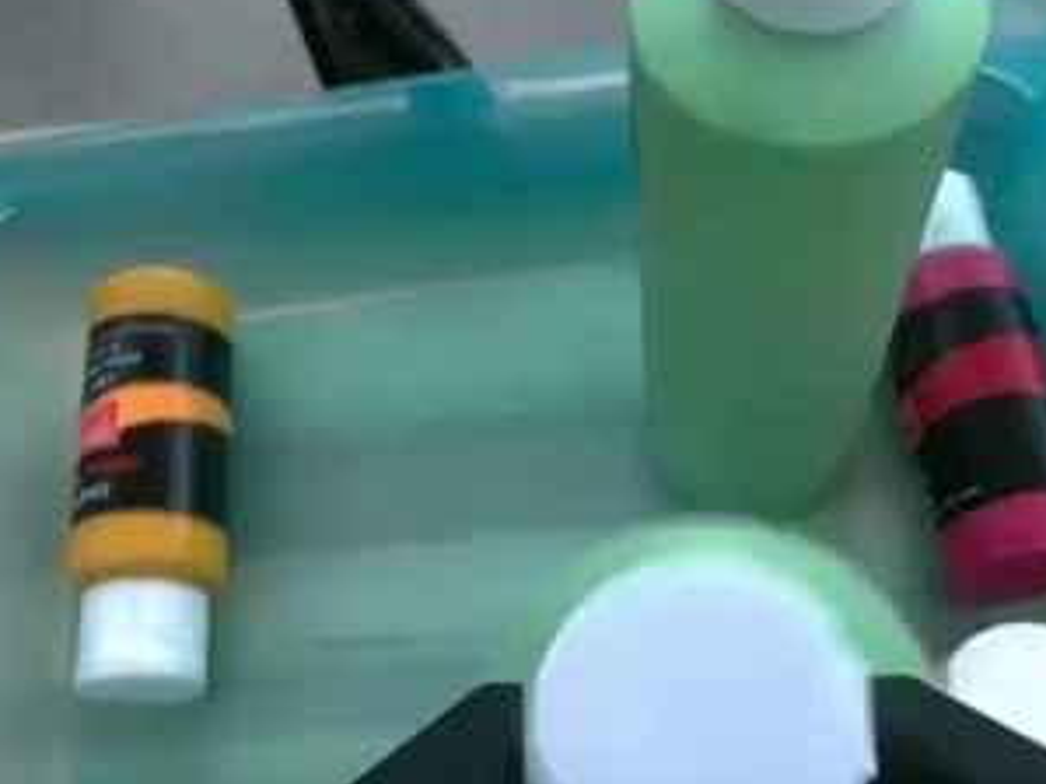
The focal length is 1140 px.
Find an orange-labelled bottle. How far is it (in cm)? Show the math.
Pixel: (159, 334)
Endpoints: (144, 702), (157, 268)
Size in pixels = √((157 − 144)² + (702 − 268)²) = 434 px
True size ≈ 10.6 cm
Depth = focal length × true size ÷ size in pixels = 1140 × 10.6 ÷ 434 = 27.8 cm
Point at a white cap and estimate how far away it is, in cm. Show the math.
Pixel: (697, 754)
Endpoints: (529, 736), (872, 736)
Size in pixels = 872 − 529 = 343 px
True size ≈ 2.9 cm
Depth = focal length × true size ÷ size in pixels = 1140 × 2.9 ÷ 343 = 9.6 cm
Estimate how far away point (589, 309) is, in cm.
29.9
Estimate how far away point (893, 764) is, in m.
0.095
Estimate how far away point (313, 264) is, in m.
0.302
